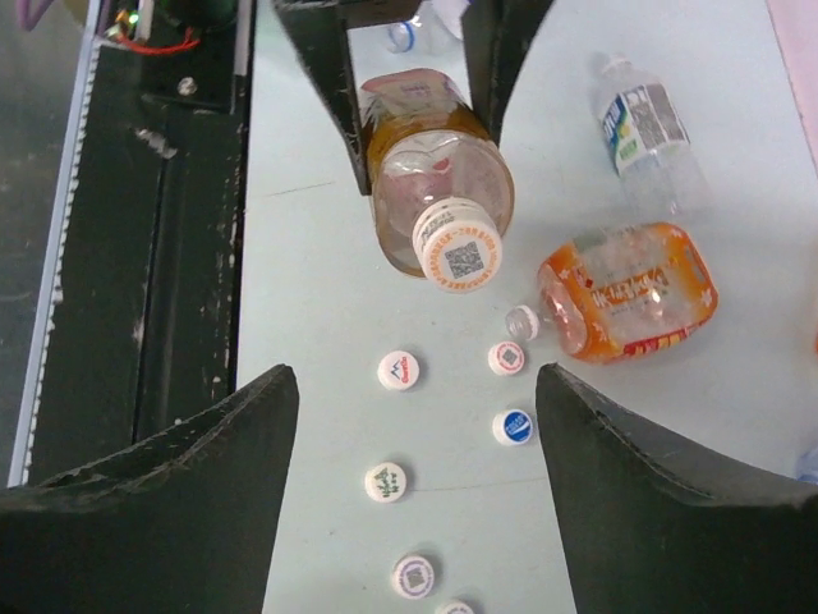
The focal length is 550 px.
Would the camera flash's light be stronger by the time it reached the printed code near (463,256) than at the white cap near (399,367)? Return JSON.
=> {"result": "yes"}
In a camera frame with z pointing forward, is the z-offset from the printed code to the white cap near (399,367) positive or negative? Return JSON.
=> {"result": "positive"}
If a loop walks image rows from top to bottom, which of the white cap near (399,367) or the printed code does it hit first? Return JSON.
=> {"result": "the printed code"}
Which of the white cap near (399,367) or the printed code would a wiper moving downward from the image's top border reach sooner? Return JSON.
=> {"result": "the printed code"}
